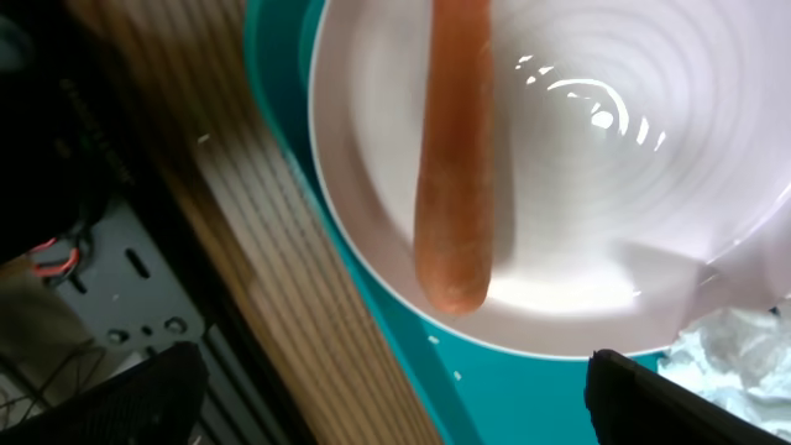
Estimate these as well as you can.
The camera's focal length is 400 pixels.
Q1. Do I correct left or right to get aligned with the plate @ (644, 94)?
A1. right

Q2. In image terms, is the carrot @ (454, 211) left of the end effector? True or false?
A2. false

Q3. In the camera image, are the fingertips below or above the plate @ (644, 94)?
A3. below

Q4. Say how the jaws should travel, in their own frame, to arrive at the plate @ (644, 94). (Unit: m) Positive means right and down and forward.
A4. 0.09, -0.05, 0.07

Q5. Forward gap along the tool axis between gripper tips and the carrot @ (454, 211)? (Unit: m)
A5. 0.05

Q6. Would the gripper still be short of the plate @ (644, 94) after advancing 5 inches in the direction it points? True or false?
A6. false

